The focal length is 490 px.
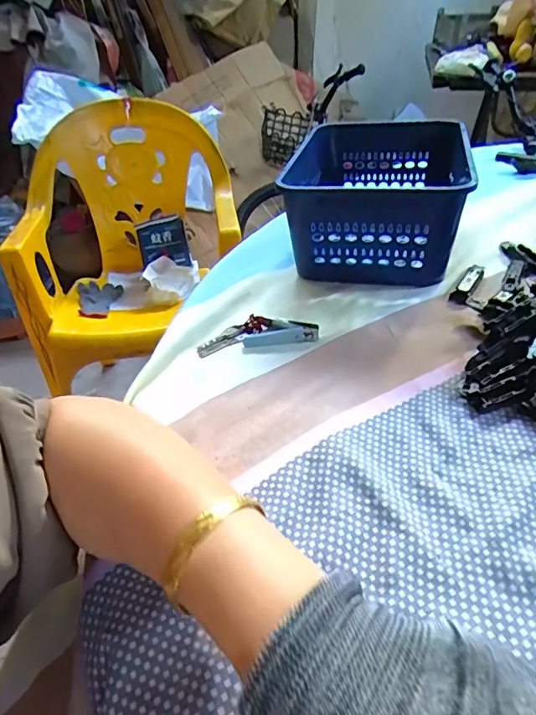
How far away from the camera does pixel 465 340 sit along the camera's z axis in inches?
15.94

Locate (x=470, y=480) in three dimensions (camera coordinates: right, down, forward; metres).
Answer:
(0.124, 0.076, 0.299)

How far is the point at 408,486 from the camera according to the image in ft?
0.97

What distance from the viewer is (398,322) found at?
42.8 cm

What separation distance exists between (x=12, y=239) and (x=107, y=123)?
1.455ft

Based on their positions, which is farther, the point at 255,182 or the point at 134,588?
the point at 255,182

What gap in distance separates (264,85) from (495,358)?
2.41 meters

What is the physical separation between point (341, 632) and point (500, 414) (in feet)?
0.78

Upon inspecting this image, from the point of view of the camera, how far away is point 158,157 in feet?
4.73

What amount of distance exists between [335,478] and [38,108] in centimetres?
233.2

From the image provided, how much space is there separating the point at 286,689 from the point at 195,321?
1.109ft

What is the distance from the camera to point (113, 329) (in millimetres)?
1303

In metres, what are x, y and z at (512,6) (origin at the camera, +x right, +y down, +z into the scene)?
(0.949, -1.365, 1.894)

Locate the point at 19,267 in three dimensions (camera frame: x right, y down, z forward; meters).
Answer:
(-0.615, -0.223, 1.207)

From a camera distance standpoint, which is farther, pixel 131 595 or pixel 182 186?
pixel 182 186

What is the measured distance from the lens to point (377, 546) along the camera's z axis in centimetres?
26.7

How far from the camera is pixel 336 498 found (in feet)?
0.94

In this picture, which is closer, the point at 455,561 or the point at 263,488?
the point at 455,561

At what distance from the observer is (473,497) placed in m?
0.29

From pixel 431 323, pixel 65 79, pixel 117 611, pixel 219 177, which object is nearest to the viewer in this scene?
pixel 117 611

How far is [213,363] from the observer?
40.9cm

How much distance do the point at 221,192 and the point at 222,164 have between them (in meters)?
0.10

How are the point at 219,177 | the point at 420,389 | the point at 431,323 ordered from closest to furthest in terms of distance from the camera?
1. the point at 420,389
2. the point at 431,323
3. the point at 219,177
